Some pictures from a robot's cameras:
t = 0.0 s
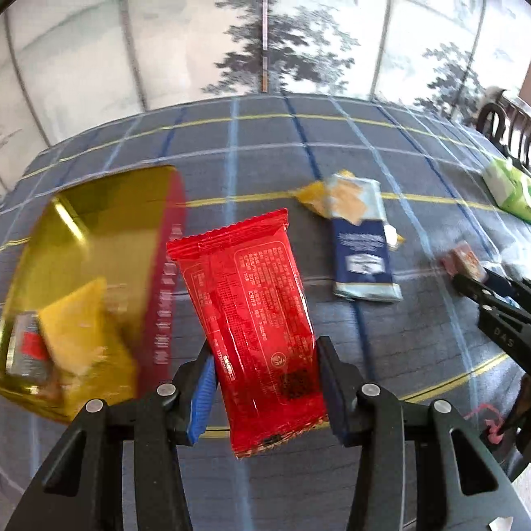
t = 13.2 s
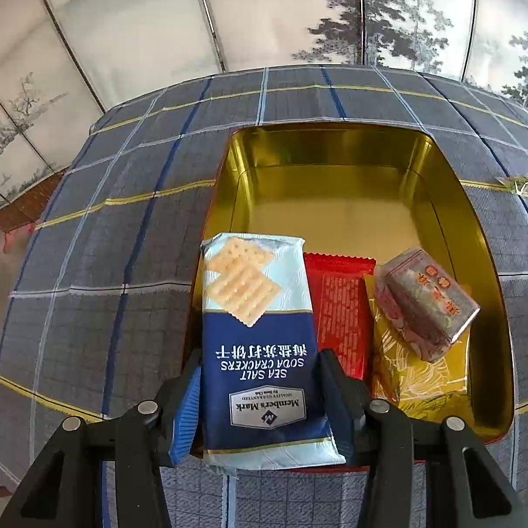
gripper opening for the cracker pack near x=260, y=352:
48 mm.
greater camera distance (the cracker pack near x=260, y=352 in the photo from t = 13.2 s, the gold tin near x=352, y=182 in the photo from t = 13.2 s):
The gold tin.
